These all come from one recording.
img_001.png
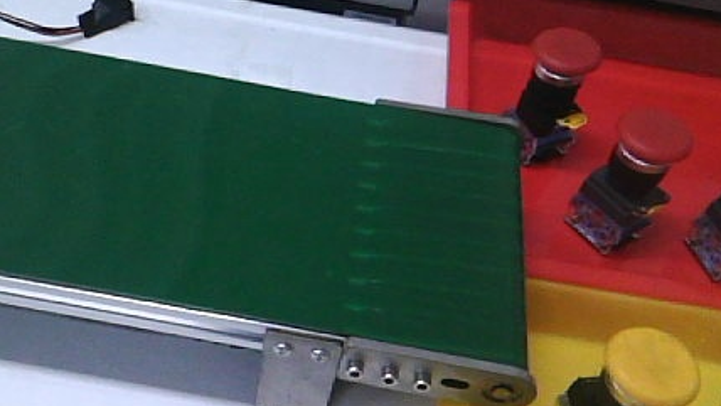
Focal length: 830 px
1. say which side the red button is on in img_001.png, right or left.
right
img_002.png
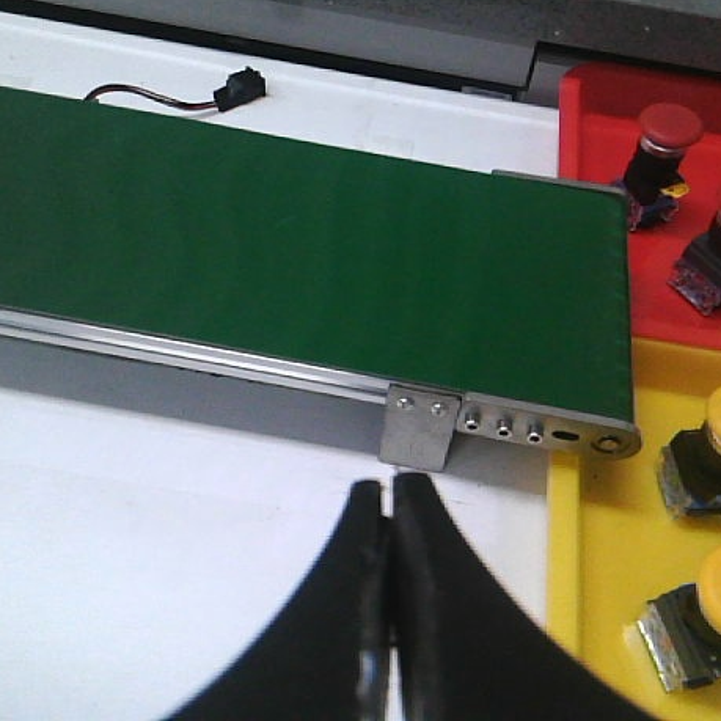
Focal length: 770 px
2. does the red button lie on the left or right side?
right
